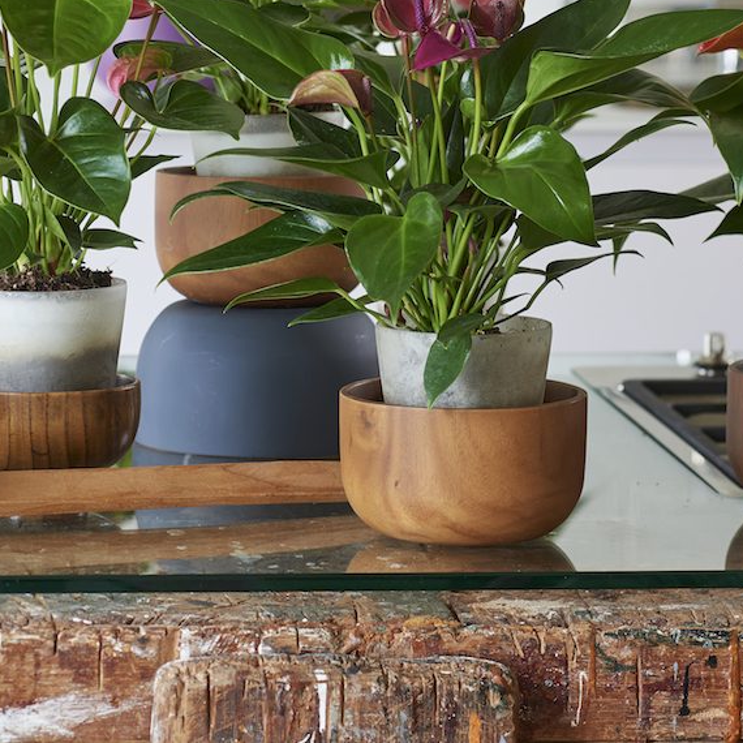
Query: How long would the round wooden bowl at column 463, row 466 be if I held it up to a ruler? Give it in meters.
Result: I'd say 0.130 m.
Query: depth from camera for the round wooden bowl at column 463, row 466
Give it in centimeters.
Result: 164.1 cm or so.
